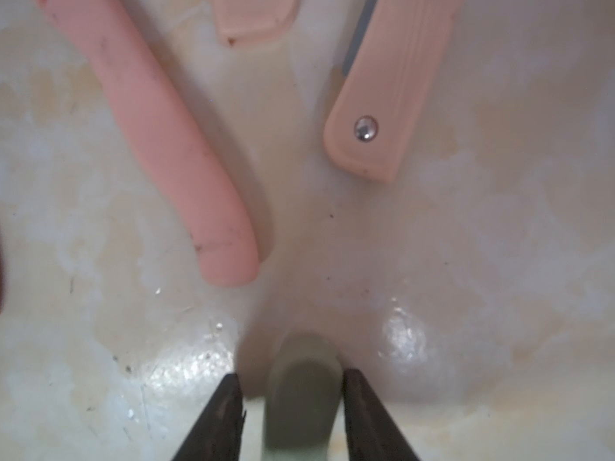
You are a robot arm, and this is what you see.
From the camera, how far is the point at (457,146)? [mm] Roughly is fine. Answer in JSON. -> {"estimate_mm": 87}
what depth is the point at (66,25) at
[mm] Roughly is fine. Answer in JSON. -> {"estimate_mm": 75}
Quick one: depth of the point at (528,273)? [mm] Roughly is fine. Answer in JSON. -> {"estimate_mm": 94}
